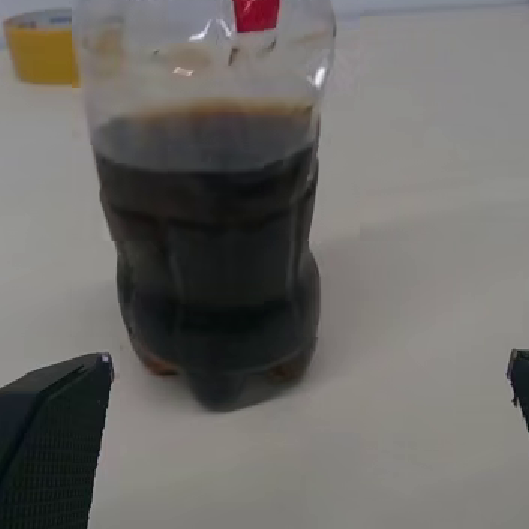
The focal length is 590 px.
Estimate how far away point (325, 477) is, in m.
0.151
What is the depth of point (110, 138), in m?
0.139
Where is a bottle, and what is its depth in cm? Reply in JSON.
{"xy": [182, 119], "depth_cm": 13.2}
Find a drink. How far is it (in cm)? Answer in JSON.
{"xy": [209, 185], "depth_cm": 13.7}
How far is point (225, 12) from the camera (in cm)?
12.2
